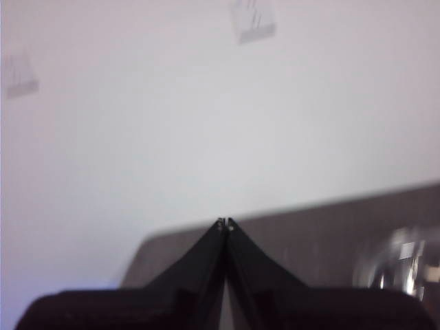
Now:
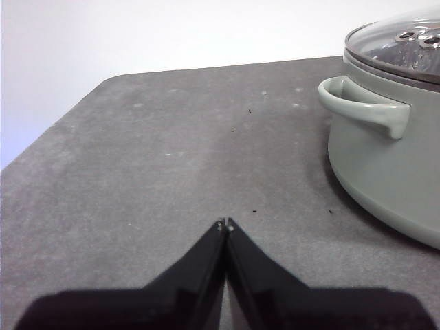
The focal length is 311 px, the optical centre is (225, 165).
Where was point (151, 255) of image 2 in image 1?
out of view
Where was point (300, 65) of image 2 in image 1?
[309, 213]
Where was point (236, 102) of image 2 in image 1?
hidden
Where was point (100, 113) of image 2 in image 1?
hidden
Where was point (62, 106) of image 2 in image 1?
[105, 269]
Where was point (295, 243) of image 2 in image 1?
out of view
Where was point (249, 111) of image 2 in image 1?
hidden
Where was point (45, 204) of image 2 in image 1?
out of view
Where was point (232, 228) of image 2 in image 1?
on the gripper
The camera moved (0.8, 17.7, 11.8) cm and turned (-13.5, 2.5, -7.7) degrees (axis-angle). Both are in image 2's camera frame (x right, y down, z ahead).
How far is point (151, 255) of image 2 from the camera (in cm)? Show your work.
Same point in image 1: out of view, so can't triangulate
Depth by eye ≈ 27.6 cm
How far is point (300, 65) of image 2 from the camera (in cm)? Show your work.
Same point in image 1: (309, 213)
Lens distortion: small
Without the rotation = (309, 213) rotated by (13.5, -2.5, 7.7) degrees = (292, 149)
Parallax in y = 149 − 65 = 84 px
Pixels from centre = 149 − 165 = -16 px
Depth = (focal length × move down − pixels from centre × move ahead) / parallax = (311 × 17.7 − (-16) × 11.8) / 84 = (5504.7 − (-188.8)) / 84 = 5693.5 / 84 = 67.8 cm
